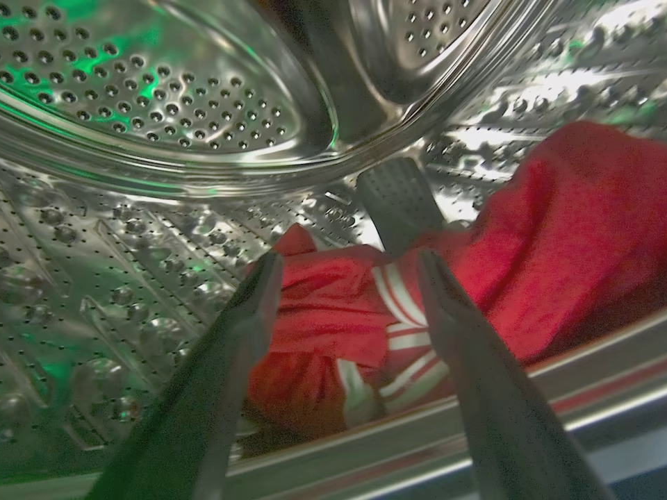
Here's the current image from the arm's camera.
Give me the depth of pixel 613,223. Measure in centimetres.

16.6 cm

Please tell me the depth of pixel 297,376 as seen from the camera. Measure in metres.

0.184 m

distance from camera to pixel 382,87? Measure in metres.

0.322 m

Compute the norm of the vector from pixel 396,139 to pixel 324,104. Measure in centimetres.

8.6 cm

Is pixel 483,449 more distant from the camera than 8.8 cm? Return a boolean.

False

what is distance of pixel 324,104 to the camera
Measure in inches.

12.9 in

